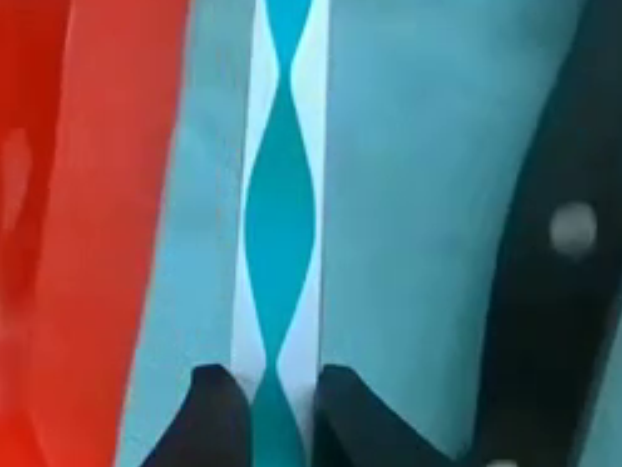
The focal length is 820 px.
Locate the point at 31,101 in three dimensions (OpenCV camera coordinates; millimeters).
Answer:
(-60, -28, 169)

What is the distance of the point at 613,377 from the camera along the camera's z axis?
0.129m

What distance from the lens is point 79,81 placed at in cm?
16.8

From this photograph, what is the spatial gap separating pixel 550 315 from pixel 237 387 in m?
0.052

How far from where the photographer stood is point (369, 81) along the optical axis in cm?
13.6

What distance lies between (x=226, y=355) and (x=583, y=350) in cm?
6.1

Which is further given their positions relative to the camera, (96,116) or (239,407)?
(96,116)

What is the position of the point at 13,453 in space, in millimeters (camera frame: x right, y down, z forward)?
(-70, 52, 182)

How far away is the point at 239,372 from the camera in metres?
0.097

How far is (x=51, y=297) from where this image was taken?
0.178 metres

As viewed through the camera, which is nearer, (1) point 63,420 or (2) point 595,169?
(2) point 595,169

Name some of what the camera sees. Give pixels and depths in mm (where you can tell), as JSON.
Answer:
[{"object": "light blue napkin", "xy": [427, 109], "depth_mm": 133}, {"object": "teal-and-white band", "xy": [282, 109]}, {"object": "black-handled knife", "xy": [603, 134], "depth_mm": 118}]

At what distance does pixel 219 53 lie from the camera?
0.479ft

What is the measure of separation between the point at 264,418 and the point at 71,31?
0.359ft

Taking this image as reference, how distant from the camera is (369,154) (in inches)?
5.41

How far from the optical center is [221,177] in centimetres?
14.8

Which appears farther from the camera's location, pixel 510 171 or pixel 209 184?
pixel 209 184
